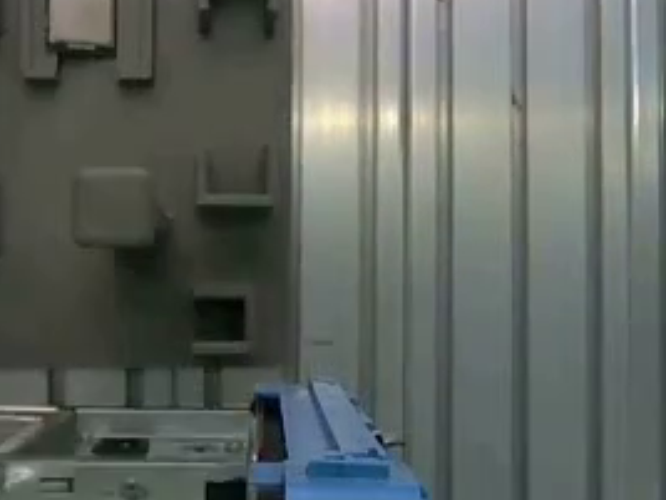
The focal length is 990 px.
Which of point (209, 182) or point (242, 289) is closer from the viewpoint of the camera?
point (242, 289)

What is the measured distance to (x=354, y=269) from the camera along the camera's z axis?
51.2 cm

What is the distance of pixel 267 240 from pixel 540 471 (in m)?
0.185

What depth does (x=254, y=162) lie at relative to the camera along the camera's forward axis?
500 mm

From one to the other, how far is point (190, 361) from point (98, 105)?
5.43 inches

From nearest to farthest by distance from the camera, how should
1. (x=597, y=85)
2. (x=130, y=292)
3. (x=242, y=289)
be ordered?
(x=242, y=289) < (x=130, y=292) < (x=597, y=85)

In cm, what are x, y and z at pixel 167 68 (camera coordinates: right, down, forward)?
(-8.4, -9.2, 49.8)

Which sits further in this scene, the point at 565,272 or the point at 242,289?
the point at 565,272

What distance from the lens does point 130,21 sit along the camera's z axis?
0.491m

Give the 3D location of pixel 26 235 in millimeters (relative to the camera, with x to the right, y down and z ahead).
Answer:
(-155, -8, 488)

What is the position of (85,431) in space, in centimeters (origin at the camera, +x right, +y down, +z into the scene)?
(-10.6, 7.8, 41.5)

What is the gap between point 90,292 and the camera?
0.491 m

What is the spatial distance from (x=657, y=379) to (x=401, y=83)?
204 millimetres

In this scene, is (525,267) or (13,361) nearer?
(13,361)

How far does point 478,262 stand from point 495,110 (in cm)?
8.0

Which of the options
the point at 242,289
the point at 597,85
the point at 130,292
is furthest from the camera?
the point at 597,85

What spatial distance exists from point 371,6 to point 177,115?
118 mm

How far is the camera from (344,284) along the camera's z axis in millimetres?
511

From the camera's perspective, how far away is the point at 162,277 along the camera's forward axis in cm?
49.5

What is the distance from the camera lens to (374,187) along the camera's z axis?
51.7cm

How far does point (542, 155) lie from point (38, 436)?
29.3 centimetres

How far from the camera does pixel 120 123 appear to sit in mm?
495

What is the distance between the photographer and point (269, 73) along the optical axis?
50.5cm
